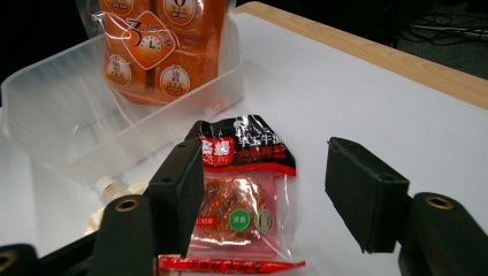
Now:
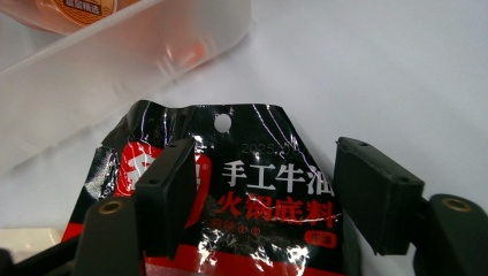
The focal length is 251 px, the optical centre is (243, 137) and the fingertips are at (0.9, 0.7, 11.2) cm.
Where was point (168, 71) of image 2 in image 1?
[209, 112]
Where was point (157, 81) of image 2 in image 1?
[203, 117]
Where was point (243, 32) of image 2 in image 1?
[240, 95]
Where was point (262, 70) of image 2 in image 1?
[250, 109]
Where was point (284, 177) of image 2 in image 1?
[263, 139]
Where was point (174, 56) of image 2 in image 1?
[212, 106]
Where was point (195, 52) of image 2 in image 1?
[220, 103]
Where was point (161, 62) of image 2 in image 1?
[207, 108]
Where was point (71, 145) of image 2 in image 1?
[164, 149]
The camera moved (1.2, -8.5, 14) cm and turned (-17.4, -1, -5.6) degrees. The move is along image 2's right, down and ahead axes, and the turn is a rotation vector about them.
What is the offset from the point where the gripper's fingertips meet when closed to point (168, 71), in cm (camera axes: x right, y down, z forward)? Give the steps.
Match in image 1: (209, 112)
Lens distortion: small
With the camera's turn undone = (209, 112) rotated by (17.4, 1, 5.6) degrees = (218, 27)
Disparity in x = 218 − 168 = 50 px
Pixels from centre = 218 − 243 = -25 px
Depth = (focal length × move right − pixels from centre × move ahead) ÷ disparity = (251 × 1.2 − (-25) × 14) ÷ 50 = (301.2 − (-350)) ÷ 50 = 651.2 ÷ 50 = 13.0 cm
Right of the camera = (x − centre x) × depth ÷ focal length = (168 − 243) × 13.0 ÷ 251 = -3.9 cm
Down from the camera = (y − centre y) × depth ÷ focal length = (71 − 137) × 13.0 ÷ 251 = -3.4 cm
From the fingertips = (right, down, depth) − fingertips = (-3.9, -3.4, 13.0) − (0.9, 0.7, 11.2) = (-4.8, -4.1, 1.8) cm
Between the fingers? no
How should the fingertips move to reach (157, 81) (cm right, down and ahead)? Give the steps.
Match in image 1: (203, 117)
Lens distortion: small
With the camera's turn undone = (203, 117) rotated by (17.4, 1, 5.6) degrees = (211, 32)
Disparity in x = 211 − 157 = 54 px
Pixels from centre = 211 − 243 = -32 px
Depth = (focal length × move right − pixels from centre × move ahead) ÷ disparity = (251 × 1.2 − (-32) × 14) ÷ 54 = (301.2 − (-448)) ÷ 54 = 749.2 ÷ 54 = 13.9 cm
Right of the camera = (x − centre x) × depth ÷ focal length = (157 − 243) × 13.9 ÷ 251 = -4.8 cm
Down from the camera = (y − centre y) × depth ÷ focal length = (81 − 137) × 13.9 ÷ 251 = -3.1 cm
From the fingertips = (right, down, depth) − fingertips = (-4.8, -3.1, 13.9) − (0.9, 0.7, 11.2) = (-5.7, -3.8, 2.7) cm
Between the fingers? no
